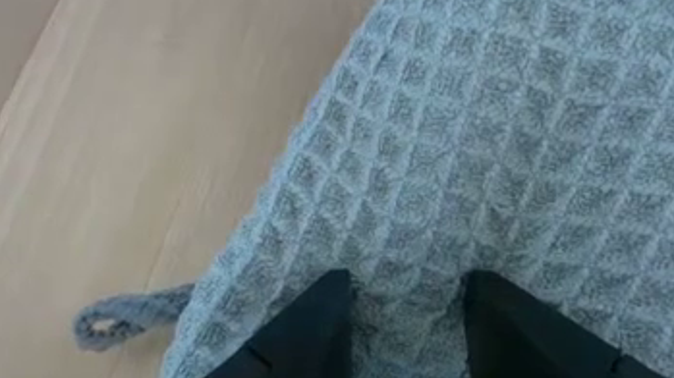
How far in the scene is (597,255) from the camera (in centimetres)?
9.7

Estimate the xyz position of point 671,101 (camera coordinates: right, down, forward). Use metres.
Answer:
(0.054, -0.014, 0.100)

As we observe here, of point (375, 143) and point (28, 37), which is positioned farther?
point (28, 37)

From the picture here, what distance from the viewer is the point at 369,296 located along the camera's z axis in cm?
10.1

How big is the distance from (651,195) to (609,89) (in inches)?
0.73

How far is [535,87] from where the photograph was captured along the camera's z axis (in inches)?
4.05

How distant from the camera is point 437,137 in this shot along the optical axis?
10.3cm

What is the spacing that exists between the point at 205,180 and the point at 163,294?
0.024m

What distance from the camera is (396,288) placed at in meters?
0.100

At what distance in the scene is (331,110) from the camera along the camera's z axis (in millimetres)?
109

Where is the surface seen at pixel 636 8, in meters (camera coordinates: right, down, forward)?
(0.050, -0.030, 0.103)

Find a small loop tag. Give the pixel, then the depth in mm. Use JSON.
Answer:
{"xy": [128, 317], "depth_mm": 116}

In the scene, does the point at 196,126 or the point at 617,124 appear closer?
the point at 617,124

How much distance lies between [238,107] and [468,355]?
0.068 m

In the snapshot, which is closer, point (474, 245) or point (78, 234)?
point (474, 245)

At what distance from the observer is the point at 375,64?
0.109m

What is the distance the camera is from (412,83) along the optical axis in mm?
106
